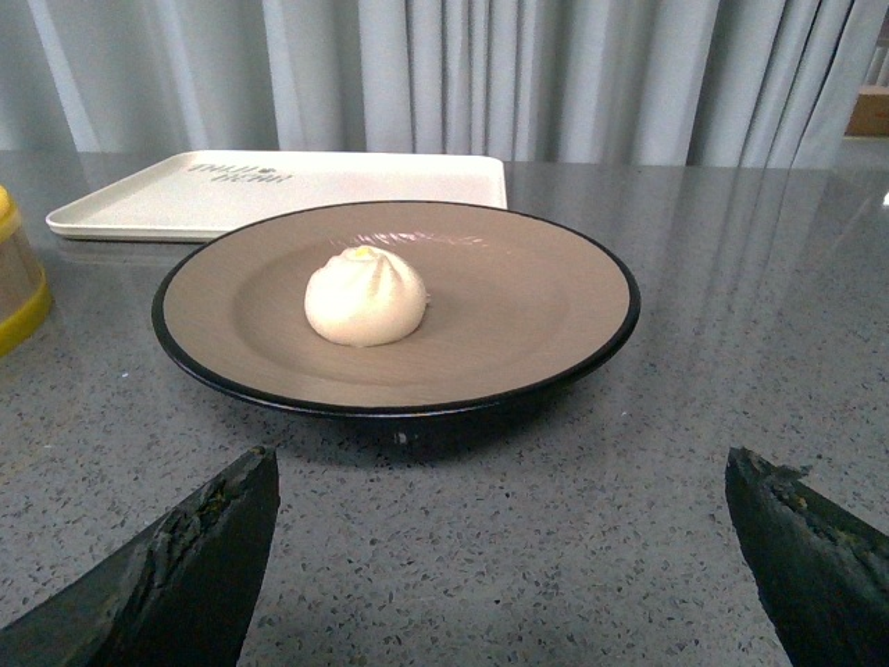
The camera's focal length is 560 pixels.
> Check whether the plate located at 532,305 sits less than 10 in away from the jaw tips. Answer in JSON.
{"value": true}
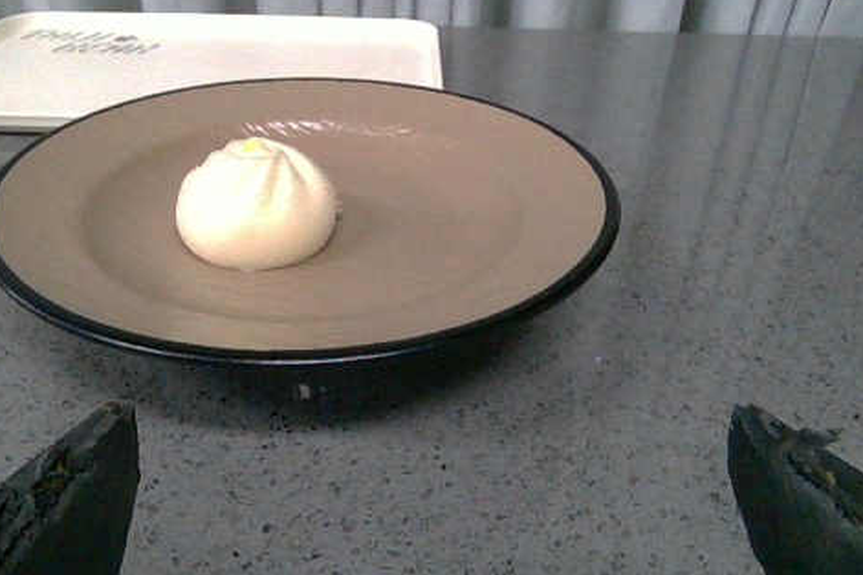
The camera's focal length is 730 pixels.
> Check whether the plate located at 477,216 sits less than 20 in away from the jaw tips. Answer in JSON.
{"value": true}
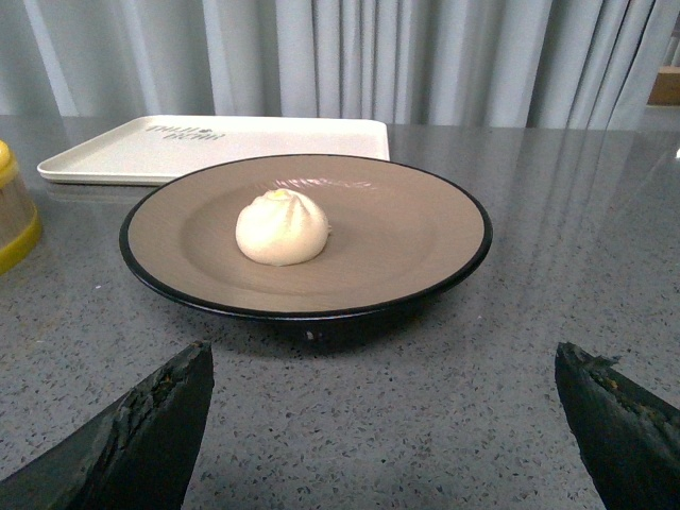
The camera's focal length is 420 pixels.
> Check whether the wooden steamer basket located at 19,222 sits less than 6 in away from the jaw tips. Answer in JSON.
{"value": false}
